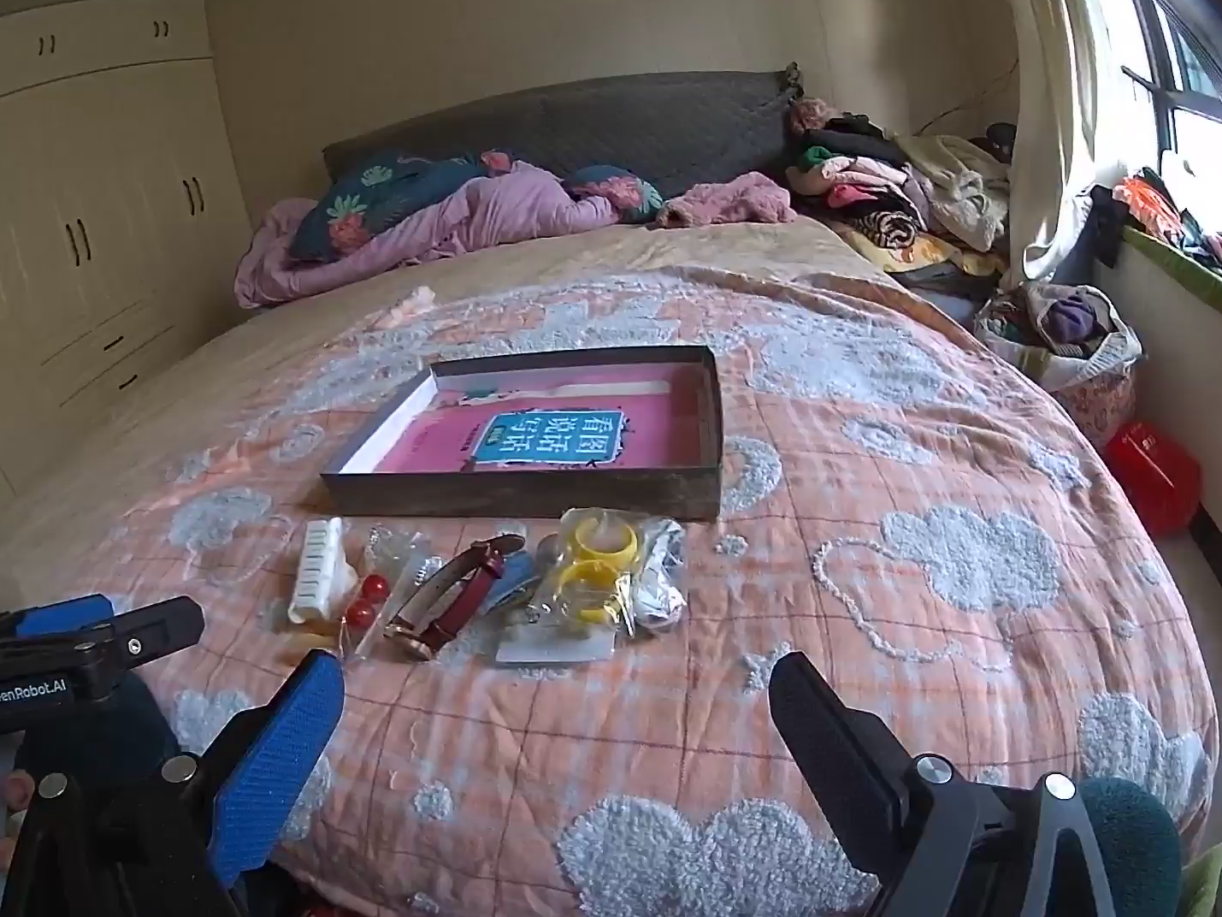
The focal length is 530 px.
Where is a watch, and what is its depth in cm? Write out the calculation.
Location: (478, 564)
Edge pixels: (402, 646), (515, 533)
Apparent size = √((515 - 402)² + (646 - 533)²) = 160 px
True size ≈ 9.2 cm
Depth = focal length · true size / apparent size = 530 · 9.2 / 160 = 30.5 cm
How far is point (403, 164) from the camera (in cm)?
149.1
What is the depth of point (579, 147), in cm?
177.2
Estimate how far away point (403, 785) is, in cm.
23.7
